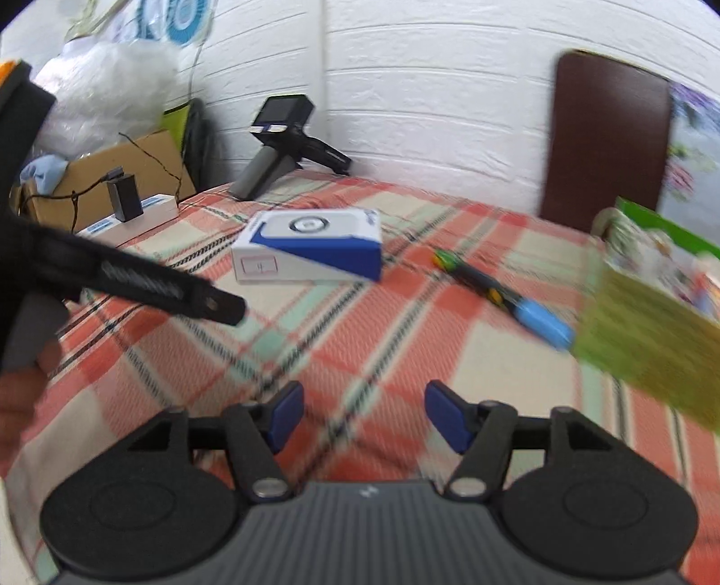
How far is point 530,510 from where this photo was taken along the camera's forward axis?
1.80 inches

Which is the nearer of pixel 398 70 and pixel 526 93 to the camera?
pixel 526 93

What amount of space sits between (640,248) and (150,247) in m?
0.485

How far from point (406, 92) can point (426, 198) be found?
0.183 m

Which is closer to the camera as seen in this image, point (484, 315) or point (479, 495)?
point (479, 495)

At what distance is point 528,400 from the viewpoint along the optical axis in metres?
0.166

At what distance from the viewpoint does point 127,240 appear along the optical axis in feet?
1.159

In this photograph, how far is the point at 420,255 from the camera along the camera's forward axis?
29.9 cm

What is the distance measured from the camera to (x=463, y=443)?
0.308ft

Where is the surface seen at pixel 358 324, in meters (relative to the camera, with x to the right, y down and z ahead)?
(-0.007, 0.011, 0.222)

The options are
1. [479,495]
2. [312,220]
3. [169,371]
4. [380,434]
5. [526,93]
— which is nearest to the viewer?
[479,495]

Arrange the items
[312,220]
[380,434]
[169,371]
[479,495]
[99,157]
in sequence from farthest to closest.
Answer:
1. [99,157]
2. [312,220]
3. [169,371]
4. [380,434]
5. [479,495]

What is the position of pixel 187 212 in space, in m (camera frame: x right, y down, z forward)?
(-0.257, -0.136, 0.413)

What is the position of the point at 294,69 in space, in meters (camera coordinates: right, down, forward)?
(-0.137, -0.442, 0.491)

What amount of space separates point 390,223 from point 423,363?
0.208 meters

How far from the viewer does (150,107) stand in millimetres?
508

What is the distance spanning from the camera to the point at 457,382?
180 millimetres

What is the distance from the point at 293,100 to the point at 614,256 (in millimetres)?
457

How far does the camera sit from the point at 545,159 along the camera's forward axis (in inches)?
15.05

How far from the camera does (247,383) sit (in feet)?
0.588

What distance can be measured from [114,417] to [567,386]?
27.0cm

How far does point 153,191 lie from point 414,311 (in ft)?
1.830

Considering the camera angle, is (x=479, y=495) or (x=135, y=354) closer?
(x=479, y=495)
